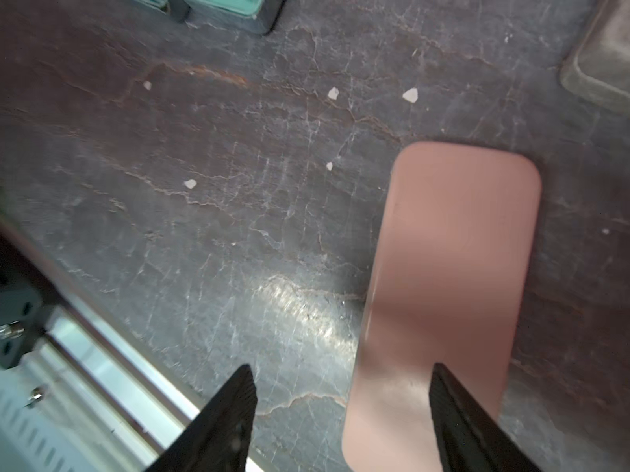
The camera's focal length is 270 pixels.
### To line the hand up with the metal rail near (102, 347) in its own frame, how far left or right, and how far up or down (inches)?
left 7.2 inches / down 3.0 inches

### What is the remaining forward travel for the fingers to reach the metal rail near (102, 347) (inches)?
3.1 inches

